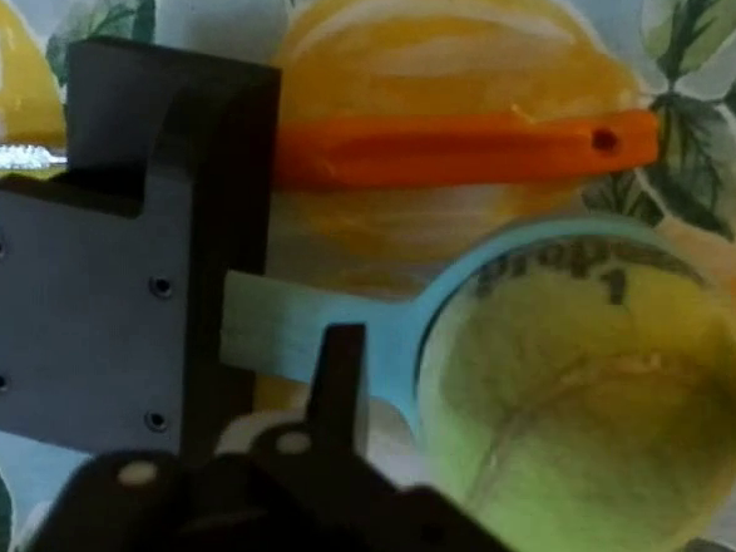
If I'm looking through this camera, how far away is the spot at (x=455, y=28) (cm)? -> Around 20.4 centimetres.
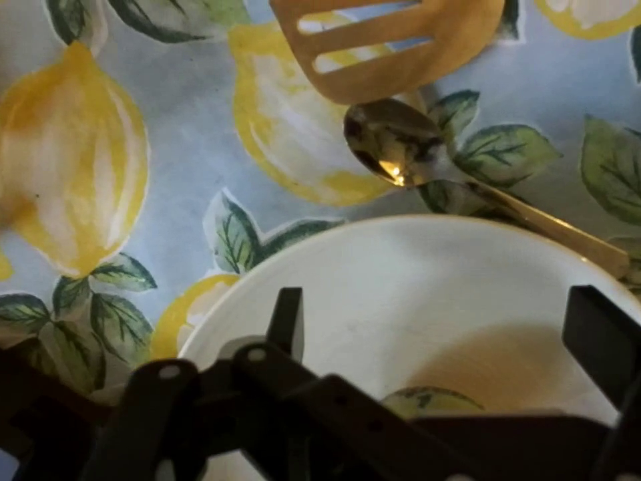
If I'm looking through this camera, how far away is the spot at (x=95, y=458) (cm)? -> Around 8.7 centimetres.
